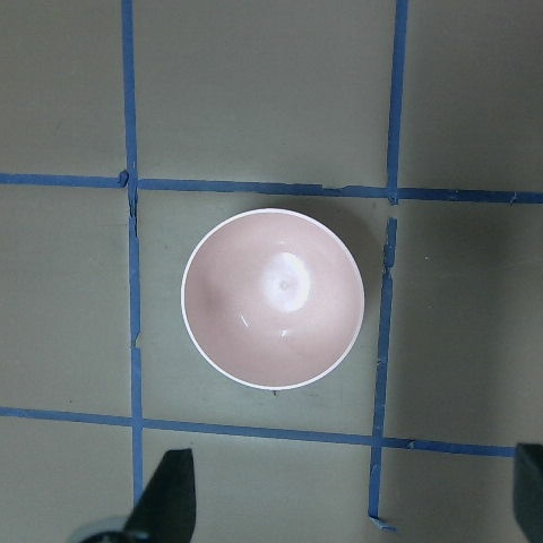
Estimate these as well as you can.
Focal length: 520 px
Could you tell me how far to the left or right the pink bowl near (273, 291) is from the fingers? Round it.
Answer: 5 centimetres left
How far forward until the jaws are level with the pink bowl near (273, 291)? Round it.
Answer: 32 centimetres
